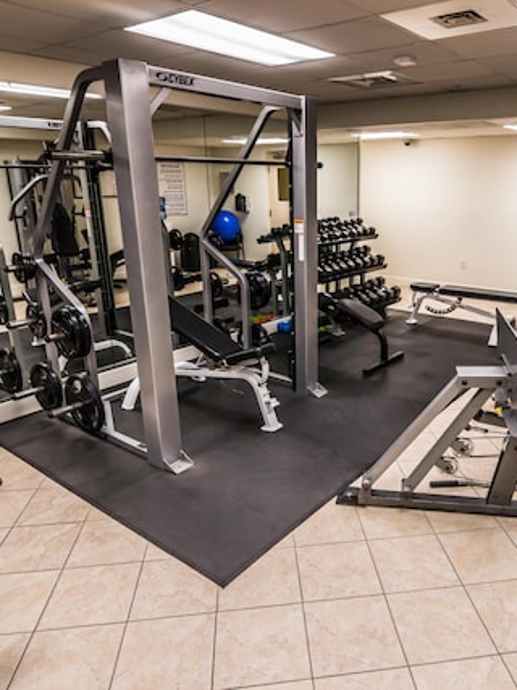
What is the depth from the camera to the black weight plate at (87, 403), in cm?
318.2
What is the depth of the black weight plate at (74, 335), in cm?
293.8
